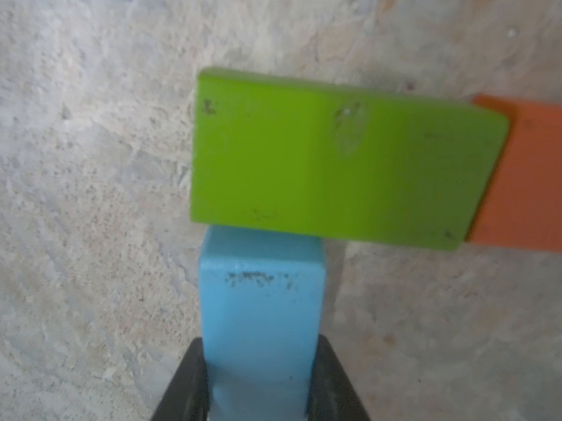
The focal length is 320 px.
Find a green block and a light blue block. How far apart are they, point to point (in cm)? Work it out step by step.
Green block: at (321, 160), depth ≈ 6.4 cm
Light blue block: at (261, 268), depth ≈ 7.2 cm
Difference across the image ≈ 2.6 cm
Depth difference = 7.2 − 6.4 = 0.8 cm
Distance = √(difference across the image² + depth difference²) = √(2.6² + 0.8²) = 2.7 cm
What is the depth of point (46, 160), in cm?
8.3
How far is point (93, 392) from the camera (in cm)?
11.3
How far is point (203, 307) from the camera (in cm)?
7.7
